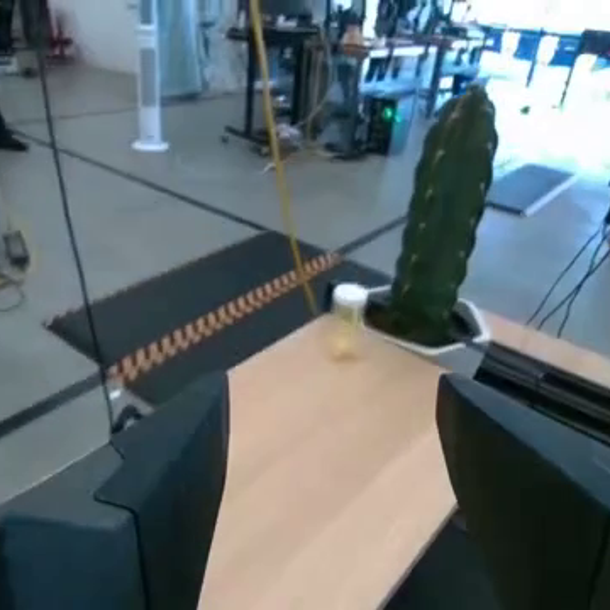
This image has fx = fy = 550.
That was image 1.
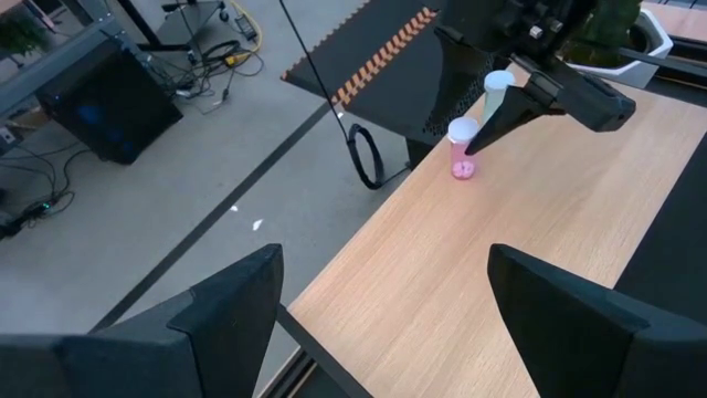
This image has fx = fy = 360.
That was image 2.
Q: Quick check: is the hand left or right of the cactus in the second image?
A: left
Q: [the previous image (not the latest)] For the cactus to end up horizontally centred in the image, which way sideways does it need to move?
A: left
